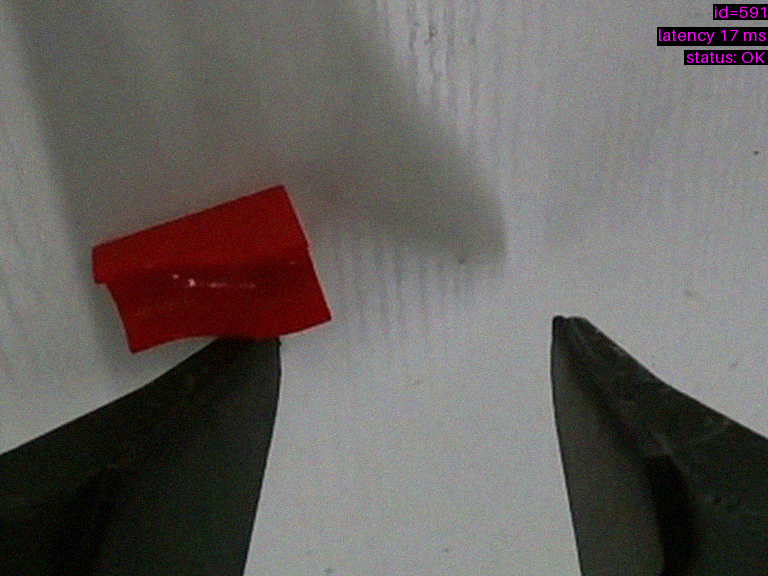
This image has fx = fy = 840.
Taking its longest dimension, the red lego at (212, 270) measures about thirty millimetres.
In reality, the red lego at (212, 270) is nineteen millimetres wide.
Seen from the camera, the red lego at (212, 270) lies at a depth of one hundred twenty-seven millimetres.
